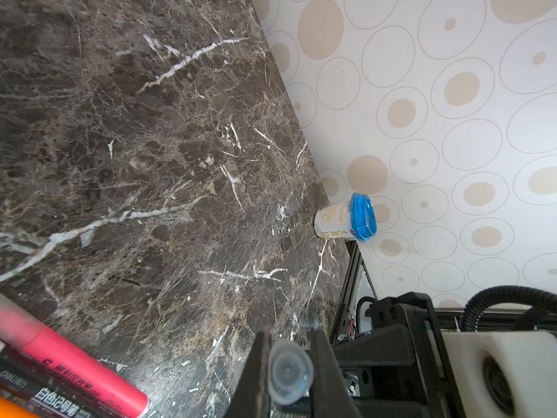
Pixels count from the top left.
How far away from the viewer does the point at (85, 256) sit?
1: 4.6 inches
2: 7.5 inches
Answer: 2
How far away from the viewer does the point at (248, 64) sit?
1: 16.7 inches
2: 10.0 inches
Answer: 1
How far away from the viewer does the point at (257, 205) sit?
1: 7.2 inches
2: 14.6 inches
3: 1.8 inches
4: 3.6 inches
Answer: 2
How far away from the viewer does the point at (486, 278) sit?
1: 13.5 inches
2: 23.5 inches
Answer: 2
